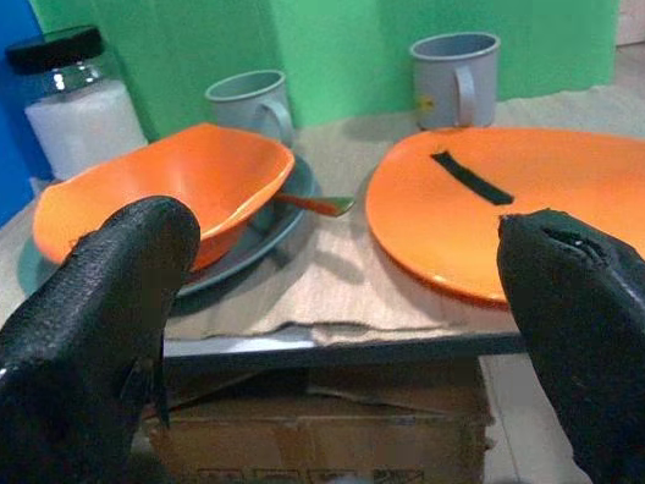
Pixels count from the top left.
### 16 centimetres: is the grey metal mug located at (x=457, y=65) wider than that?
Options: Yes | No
No

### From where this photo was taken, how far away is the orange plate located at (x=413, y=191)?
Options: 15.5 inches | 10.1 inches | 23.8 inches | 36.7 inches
15.5 inches

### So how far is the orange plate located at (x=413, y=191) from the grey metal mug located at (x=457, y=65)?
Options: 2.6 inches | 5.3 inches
5.3 inches

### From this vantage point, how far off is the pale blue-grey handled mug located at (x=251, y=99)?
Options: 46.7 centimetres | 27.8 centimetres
46.7 centimetres

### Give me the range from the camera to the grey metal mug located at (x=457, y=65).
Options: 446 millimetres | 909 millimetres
446 millimetres

